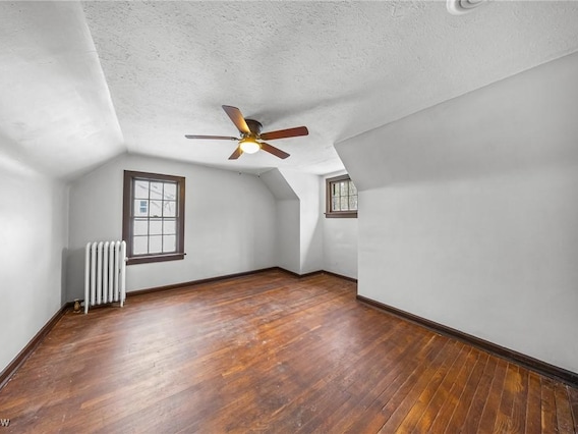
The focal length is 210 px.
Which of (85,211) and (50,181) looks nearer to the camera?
(50,181)

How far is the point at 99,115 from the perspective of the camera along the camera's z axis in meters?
1.89

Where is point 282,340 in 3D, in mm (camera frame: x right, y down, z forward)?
(-83, 1311, 2247)

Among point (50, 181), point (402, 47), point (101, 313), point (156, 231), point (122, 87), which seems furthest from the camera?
point (156, 231)

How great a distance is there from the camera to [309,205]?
482 cm

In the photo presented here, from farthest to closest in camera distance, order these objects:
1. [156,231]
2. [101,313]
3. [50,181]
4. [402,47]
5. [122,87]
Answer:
[156,231] > [101,313] > [50,181] > [122,87] > [402,47]

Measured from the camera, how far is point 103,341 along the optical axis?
82.7 inches

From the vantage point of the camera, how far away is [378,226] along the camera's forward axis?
3.20 meters

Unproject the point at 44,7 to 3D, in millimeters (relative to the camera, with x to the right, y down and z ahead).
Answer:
(-1107, -944, 893)

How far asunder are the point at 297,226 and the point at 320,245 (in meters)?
0.76

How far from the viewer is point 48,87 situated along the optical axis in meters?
1.29

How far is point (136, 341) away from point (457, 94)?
3.79m

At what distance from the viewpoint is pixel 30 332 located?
6.18 feet

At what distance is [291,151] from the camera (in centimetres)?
321

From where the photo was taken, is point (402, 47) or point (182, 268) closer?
point (402, 47)

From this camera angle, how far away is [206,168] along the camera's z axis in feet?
13.5

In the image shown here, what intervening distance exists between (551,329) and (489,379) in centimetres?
71

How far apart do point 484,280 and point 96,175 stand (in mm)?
5123

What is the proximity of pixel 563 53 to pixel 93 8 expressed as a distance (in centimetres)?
267

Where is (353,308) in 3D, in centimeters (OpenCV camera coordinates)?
(91, 131, 311)

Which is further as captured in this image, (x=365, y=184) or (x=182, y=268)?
(x=182, y=268)

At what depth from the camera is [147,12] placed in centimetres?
101

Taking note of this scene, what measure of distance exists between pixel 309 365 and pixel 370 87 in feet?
7.85
